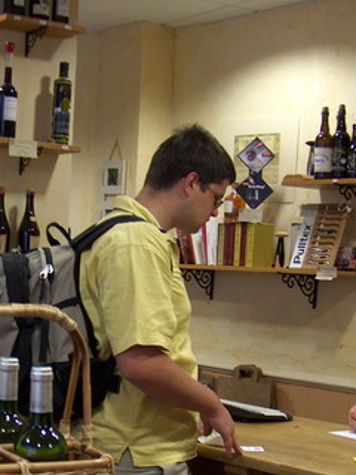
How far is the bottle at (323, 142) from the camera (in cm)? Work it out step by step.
Endpoints: (325, 106), (322, 178)
Physical span ≈ 31.1 cm
Span in pixels = √((325 - 322)² + (178 - 106)²) = 72 px
Focal length ≈ 950 px
Depth = focal length · physical span / span in pixels = 950 · 31.1 / 72 = 410.3 cm
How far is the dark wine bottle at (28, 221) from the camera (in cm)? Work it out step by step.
Endpoints: (29, 191), (28, 251)
Physical span ≈ 24.6 cm
Span in pixels = √((29 - 28)² + (251 - 191)²) = 60 px
Depth = focal length · physical span / span in pixels = 950 · 24.6 / 60 = 389.5 cm
